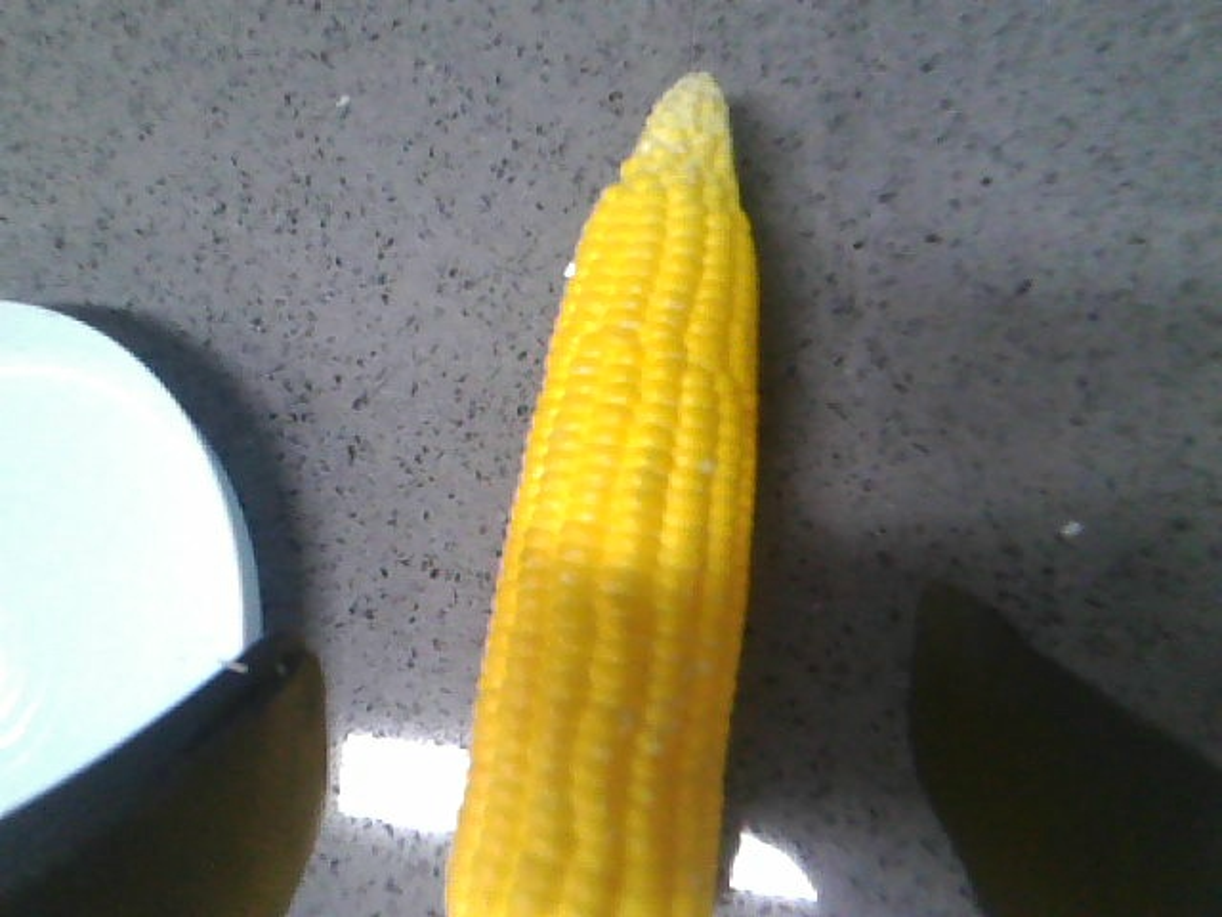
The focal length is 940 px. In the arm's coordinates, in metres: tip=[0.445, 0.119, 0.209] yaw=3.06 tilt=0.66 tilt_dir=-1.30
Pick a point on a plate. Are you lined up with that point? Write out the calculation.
Plate: pixel (128, 583)
Spot straight below the gripper: (705, 688)
Error right in the picture ~ -0.150 m
Error up in the picture ~ 0.028 m
Picture right, in the arm's axes = (cos(yaw), sin(yaw)) = (cos(3.06), sin(3.06)) = (-0.997, 0.082)
Picture up, in the arm's axes = (-sin(yaw), cos(yaw)) = (-0.082, -0.997)
Move = error right * picture right + error up * picture up = -0.150 * (-0.997, 0.082) + 0.028 * (-0.082, -0.997) = (0.147, -0.040) m
Target = tip + move = (0.445, 0.119) + (0.147, -0.040) = (0.592, 0.079) m
Distance to move = sqrt(0.147**2 + (-0.040)**2) = 0.152 m
Lined up (within 0.02 m)? 0.152 >= 0.02, so no
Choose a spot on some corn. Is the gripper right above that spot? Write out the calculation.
Corn: pixel (592, 807)
Spot straight below the gripper: (705, 688)
Error right in the picture ~ -0.018 m
Error up in the picture ~ -0.018 m
Picture right, in the arm's axes = (cos(yaw), sin(yaw)) = (cos(3.06), sin(3.06)) = (-0.997, 0.082)
Picture up, in the arm's axes = (-sin(yaw), cos(yaw)) = (-0.082, -0.997)
Move = error right * picture right + error up * picture up = -0.018 * (-0.997, 0.082) + (-0.018) * (-0.082, -0.997) = (0.019, 0.016) m
Target = tip + move = (0.445, 0.119) + (0.019, 0.016) = (0.464, 0.135) m
Distance to move = sqrt(0.019**2 + 0.016**2) = 0.025 m
Lined up (within 0.02 m)? 0.025 >= 0.02, so no
